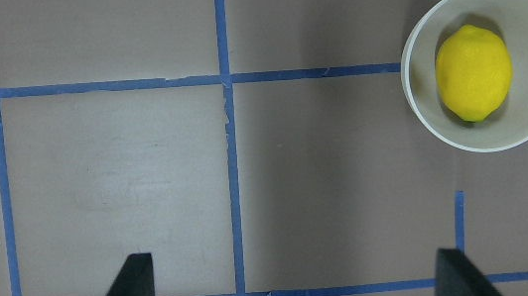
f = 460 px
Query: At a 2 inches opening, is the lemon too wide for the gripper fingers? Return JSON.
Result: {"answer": true}
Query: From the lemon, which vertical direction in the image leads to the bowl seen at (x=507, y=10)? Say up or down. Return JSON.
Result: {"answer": "up"}
